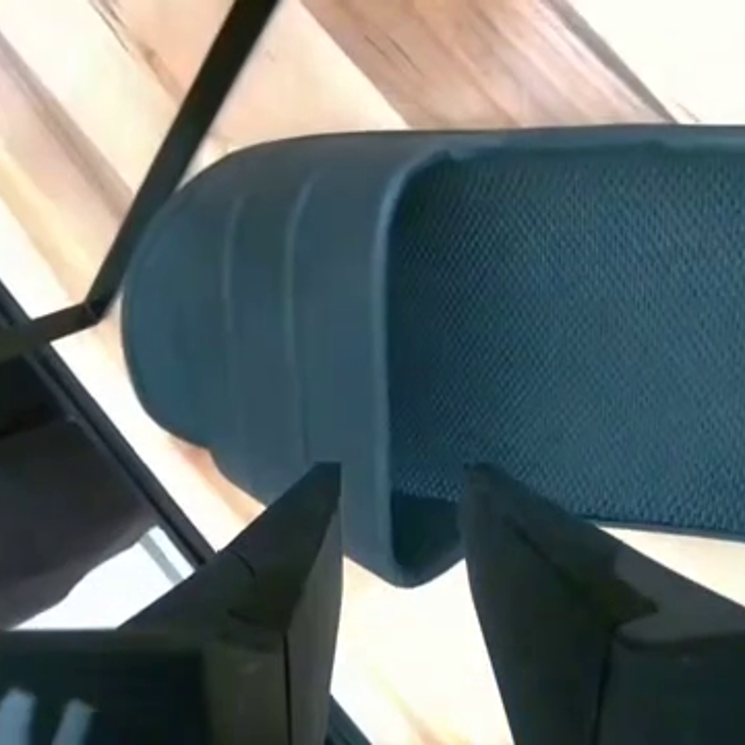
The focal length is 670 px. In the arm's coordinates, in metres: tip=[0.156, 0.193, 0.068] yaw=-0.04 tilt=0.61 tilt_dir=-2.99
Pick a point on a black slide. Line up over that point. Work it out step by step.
Black slide: pixel (665, 330)
Spot straight below the gripper: (539, 360)
Offset right in the picture ≈ 0.024 m
Offset up in the picture ≈ 0.011 m
Picture right, in the arm's axes = (cos(yaw), sin(yaw)) = (cos(-0.04), sin(-0.04)) = (0.999, -0.040)
Picture up, in the arm's axes = (-sin(yaw), cos(yaw)) = (0.040, 0.999)
Move = offset right · picture right + offset up · picture up = 0.024 · (0.999, -0.040) + 0.011 · (0.040, 0.999) = (0.024, 0.010) m
Target = tip + move = (0.156, 0.193) + (0.024, 0.010) = (0.180, 0.203) m
Distance to move = √(0.024² + 0.010²) = 0.026 m
Lined up to begin with (within 0.02 m)? 0.026 ≥ 0.02, so no
